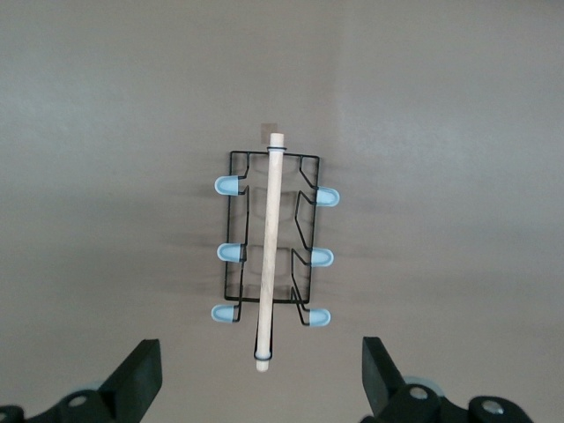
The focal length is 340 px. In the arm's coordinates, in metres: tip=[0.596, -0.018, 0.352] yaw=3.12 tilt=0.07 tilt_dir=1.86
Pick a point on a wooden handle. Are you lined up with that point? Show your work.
Wooden handle: pixel (269, 256)
Where the gripper would land: (270, 251)
Offset right in the picture ≈ -0.001 m
Offset up in the picture ≈ -0.004 m
Picture right, in the arm's axes = (cos(yaw), sin(yaw)) = (cos(3.12), sin(3.12)) = (-1.000, 0.022)
Picture up, in the arm's axes = (-sin(yaw), cos(yaw)) = (-0.022, -1.000)
Move = offset right × picture right + offset up × picture up = -0.001 × (-1.000, 0.022) + (-0.004) × (-0.022, -1.000) = (0.001, 0.004) m
Goal = tip + move = (0.596, -0.018) + (0.001, 0.004) = (0.597, -0.014) m
Distance to move = √(0.001² + 0.004²) = 0.004 m
Lined up (within 0.02 m)? 0.004 < 0.02, so yes
